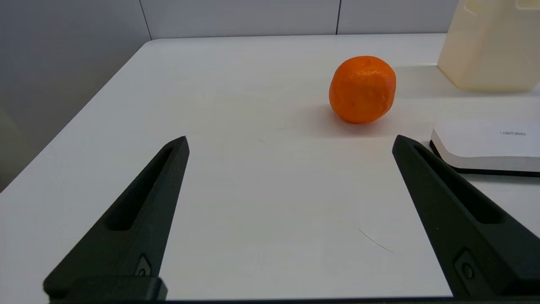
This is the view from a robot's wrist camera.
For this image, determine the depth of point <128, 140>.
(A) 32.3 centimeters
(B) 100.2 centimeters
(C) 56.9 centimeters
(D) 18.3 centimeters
A
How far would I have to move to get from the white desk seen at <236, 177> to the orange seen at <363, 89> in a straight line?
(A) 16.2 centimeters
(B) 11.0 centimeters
A
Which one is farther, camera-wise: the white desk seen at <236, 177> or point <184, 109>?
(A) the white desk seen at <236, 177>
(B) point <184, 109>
B
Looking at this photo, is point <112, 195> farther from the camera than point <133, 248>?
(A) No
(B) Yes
B
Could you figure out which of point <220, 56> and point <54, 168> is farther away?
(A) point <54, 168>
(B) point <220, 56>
B
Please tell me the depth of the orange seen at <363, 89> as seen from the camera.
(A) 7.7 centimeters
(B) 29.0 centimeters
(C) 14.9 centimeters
B
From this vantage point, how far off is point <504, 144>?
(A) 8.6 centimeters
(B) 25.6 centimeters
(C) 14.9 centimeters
B
